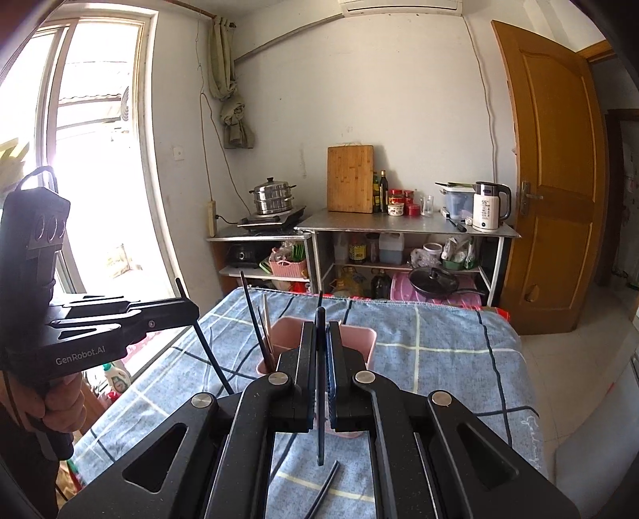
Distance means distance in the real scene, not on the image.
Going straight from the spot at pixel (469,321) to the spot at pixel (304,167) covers 4.9 ft.
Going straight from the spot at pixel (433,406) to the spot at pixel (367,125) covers 5.4 ft.
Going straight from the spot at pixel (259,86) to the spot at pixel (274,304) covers 5.5 ft.
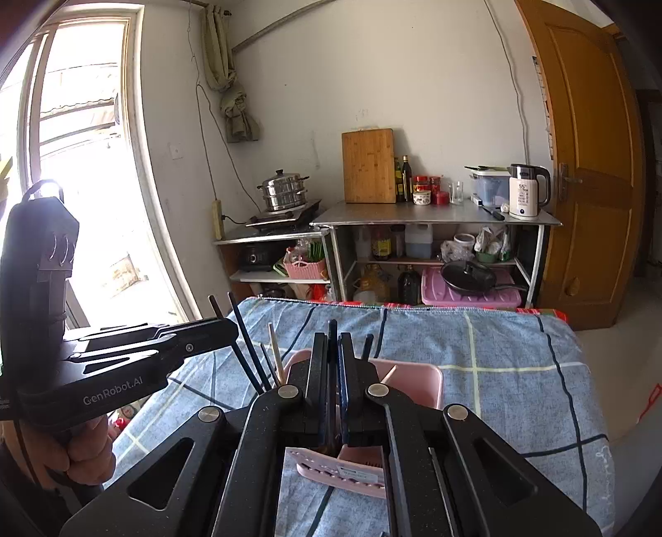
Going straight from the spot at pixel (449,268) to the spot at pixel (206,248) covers 4.4 ft.
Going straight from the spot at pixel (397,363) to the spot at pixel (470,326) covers 0.9 ft.
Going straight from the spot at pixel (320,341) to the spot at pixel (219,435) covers 0.2 ft.
